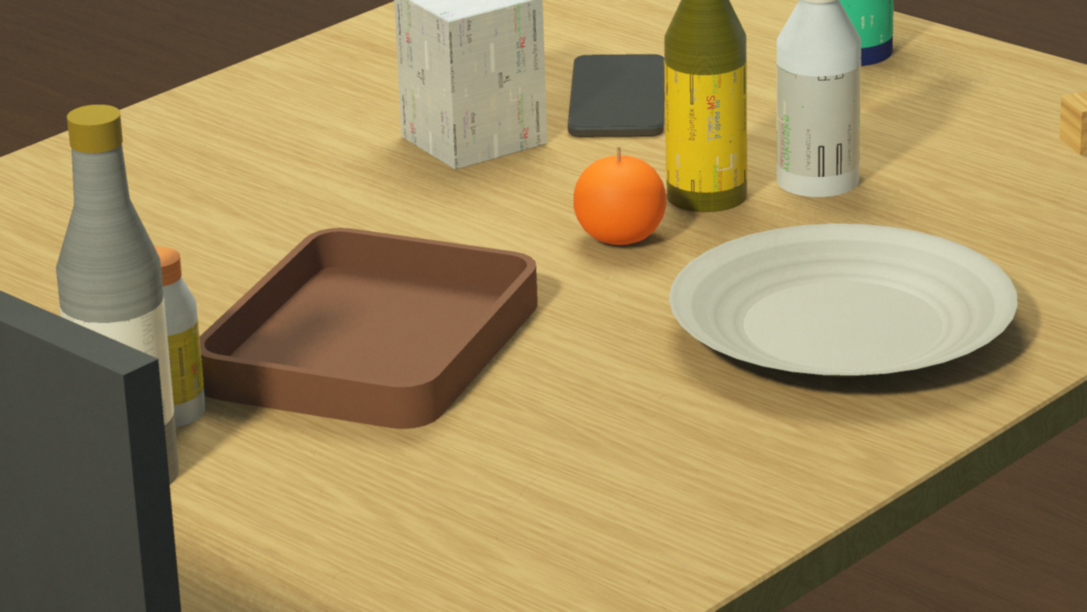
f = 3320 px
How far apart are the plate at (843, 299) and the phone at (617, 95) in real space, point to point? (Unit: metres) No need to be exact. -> Approx. 0.4 m.
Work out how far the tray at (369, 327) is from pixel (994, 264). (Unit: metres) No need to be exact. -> Approx. 0.4 m.
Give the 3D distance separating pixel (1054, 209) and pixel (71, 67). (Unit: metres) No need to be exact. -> Approx. 2.3 m.
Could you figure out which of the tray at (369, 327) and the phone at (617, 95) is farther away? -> The phone.
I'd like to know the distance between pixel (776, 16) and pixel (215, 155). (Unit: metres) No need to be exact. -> Approx. 0.5 m.
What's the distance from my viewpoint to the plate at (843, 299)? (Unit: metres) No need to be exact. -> Approx. 2.1 m.
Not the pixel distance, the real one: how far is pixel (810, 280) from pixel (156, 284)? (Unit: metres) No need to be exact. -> Approx. 0.5 m.
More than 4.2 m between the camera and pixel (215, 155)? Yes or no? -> No.
